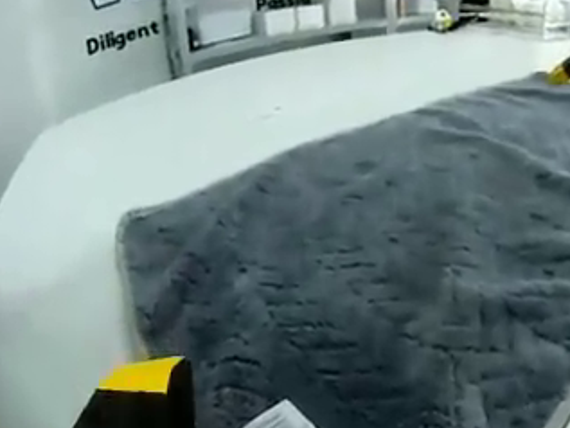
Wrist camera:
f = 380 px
What's the length of the vector from the white table at (186, 128) to the grey towel at (419, 254)?
A) 77.5 centimetres
B) 45.0 centimetres
-> B
Distance of the white table at (186, 128) from camera < 87 centimetres?
A) No
B) Yes
-> B
Answer this for the image: the grey towel at (419, 254) closer to the camera than point (358, 112)?
A) No
B) Yes
-> B
Is point (132, 416) more remote from the camera than point (488, 362)?
A) Yes
B) No
-> B
Is point (563, 312) in front of point (360, 117), as seen from the camera?
A) Yes
B) No
-> A
How far away does point (552, 53) sit from the point where this was shot?
A) 47.5 centimetres
B) 79.2 centimetres
-> B
